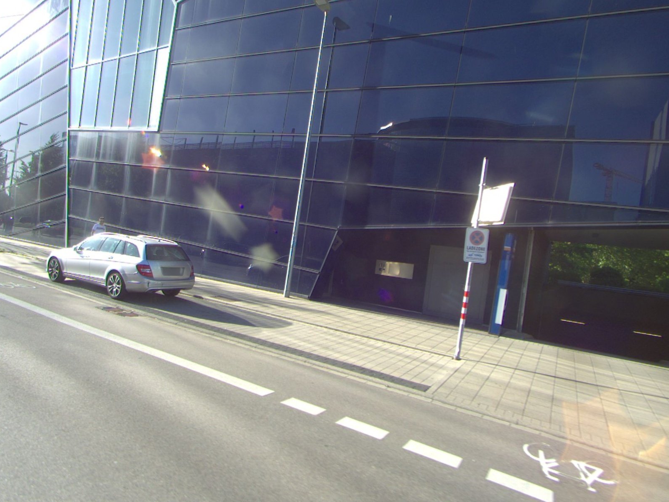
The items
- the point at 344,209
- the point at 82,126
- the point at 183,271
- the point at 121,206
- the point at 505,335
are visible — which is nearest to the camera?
the point at 183,271

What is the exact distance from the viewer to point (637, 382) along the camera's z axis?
741 centimetres

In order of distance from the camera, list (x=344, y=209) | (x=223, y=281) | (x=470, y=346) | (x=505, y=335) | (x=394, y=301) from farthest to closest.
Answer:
1. (x=223, y=281)
2. (x=394, y=301)
3. (x=344, y=209)
4. (x=505, y=335)
5. (x=470, y=346)

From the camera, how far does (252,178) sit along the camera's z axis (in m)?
14.1

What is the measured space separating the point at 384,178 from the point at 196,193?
25.1 feet

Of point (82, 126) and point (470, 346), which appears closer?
point (470, 346)

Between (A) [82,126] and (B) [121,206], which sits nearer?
(B) [121,206]

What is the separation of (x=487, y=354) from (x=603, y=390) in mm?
1901

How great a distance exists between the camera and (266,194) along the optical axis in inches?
543

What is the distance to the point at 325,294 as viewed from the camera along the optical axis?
1423cm

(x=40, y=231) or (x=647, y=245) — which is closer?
(x=647, y=245)

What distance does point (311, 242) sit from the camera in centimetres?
1282

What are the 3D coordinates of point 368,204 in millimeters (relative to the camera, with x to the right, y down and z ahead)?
(957, -1274, 12023)

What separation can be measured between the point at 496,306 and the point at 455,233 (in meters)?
2.93

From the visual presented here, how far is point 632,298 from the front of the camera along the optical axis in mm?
21041

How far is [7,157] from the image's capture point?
905 inches

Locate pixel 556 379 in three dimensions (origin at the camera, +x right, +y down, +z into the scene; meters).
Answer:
(3.65, 2.04, 6.97)

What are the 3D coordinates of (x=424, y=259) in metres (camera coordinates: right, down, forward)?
(2.81, 0.26, 13.11)

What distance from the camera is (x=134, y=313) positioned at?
8.13 metres

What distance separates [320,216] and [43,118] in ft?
60.6

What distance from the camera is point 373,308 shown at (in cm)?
1249

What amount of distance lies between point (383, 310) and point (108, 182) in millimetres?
13988

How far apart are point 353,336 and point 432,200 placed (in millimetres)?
4609
